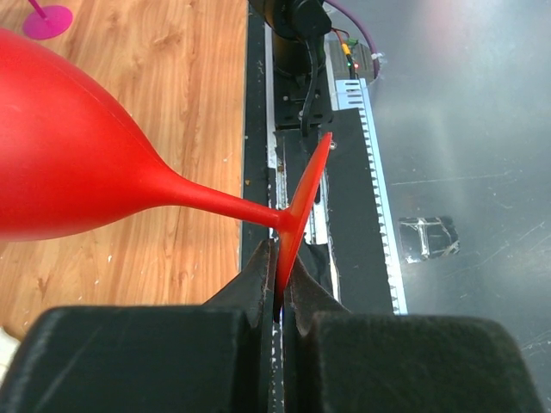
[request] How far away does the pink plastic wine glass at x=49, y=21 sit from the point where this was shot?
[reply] 50.6 cm.
